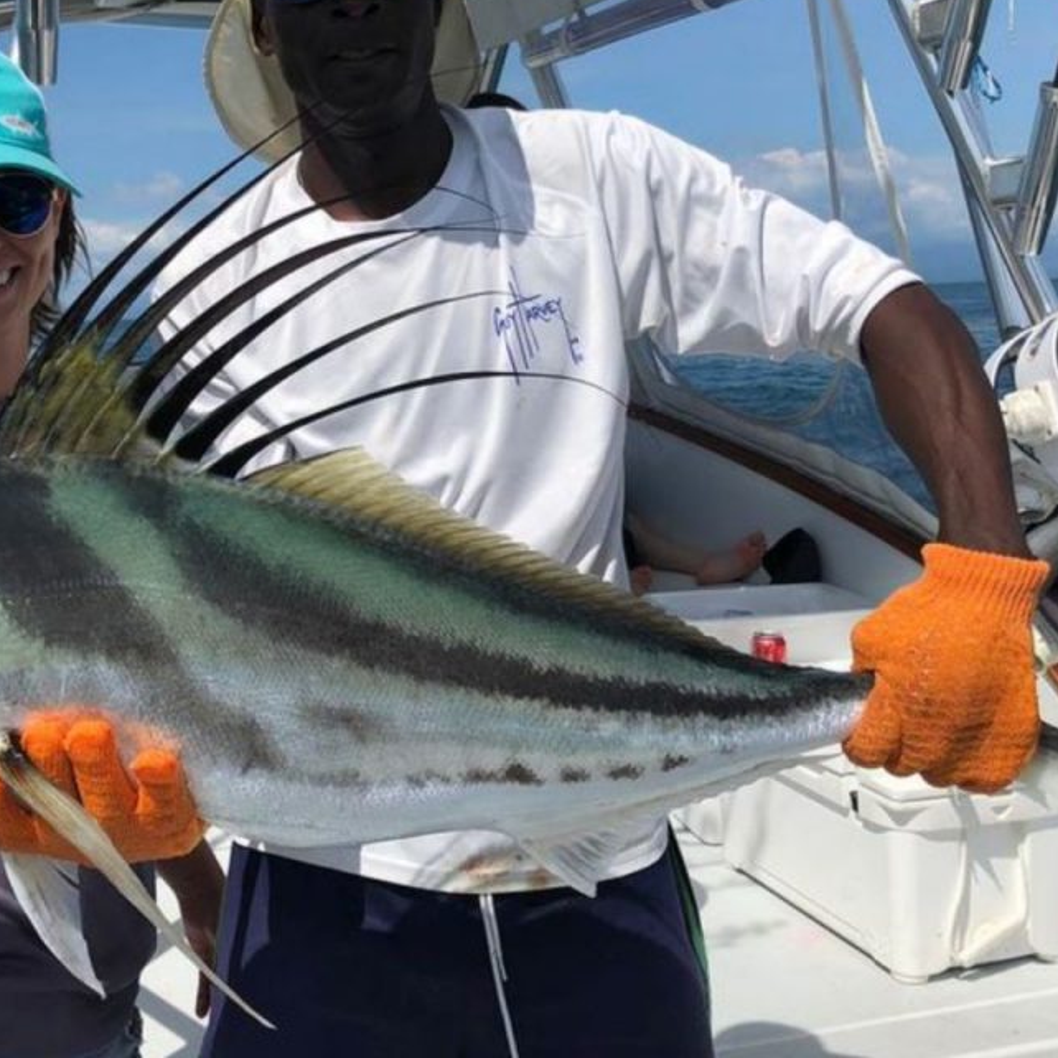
Between the white cooler at 884,824 and the orange glove at 953,673, the more distant from the lens is the white cooler.
The camera sees the spot at 201,454 at a depth of 1.67 m.
Between the white baseball cap at 233,22 and the spot at 933,351, the object deeper in the scene is the white baseball cap at 233,22.
The scene depth at the spot at 117,702 is 1.60 m.
The segment joining the white baseball cap at 233,22 and the orange glove at 953,673 has a length of 1.00 m.
